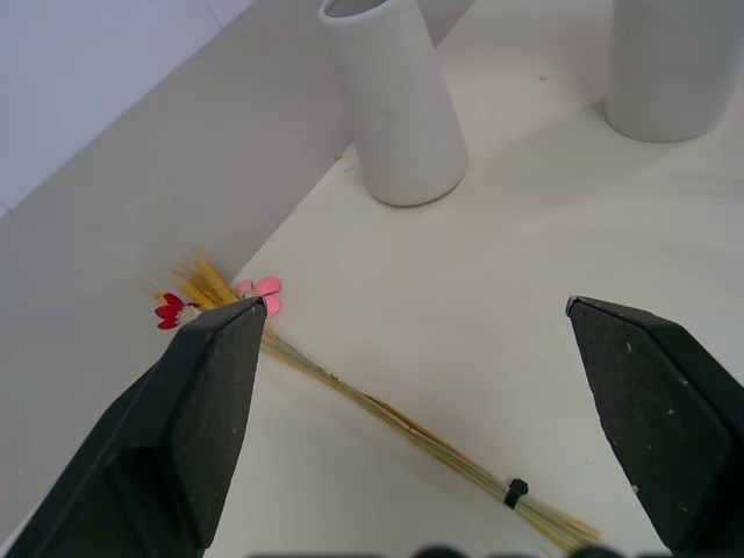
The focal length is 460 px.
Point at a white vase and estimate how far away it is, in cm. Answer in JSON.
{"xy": [407, 134], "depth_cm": 29.7}
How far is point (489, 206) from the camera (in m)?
0.342
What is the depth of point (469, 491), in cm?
23.5
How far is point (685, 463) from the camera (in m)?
0.065
